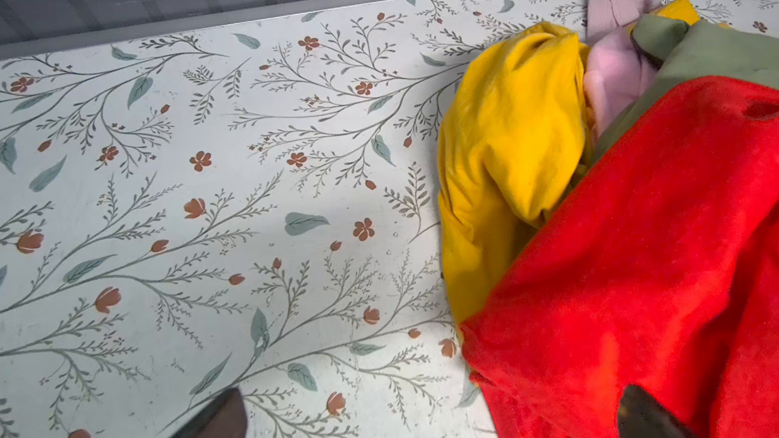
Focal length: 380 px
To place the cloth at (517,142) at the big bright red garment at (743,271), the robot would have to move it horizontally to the right in the image.
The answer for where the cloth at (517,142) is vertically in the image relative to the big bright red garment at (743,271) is up.
